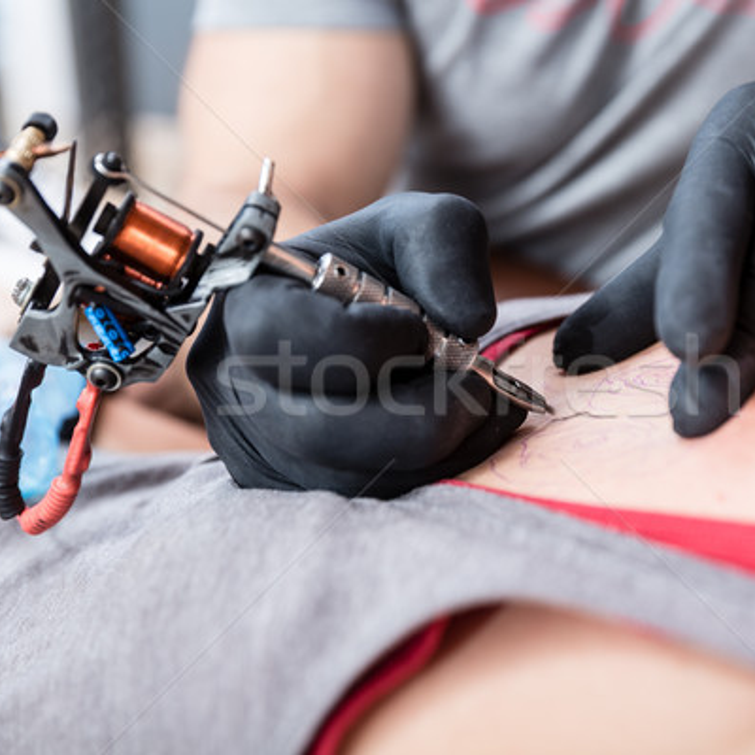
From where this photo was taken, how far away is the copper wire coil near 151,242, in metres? 0.44 m.
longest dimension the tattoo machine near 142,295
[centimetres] 18 cm.
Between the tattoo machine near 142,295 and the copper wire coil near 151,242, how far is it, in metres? 0.02 m.
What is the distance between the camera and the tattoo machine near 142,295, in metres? 0.44 m.
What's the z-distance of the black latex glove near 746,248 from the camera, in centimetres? 47 cm.
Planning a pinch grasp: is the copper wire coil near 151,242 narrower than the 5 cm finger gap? Yes.
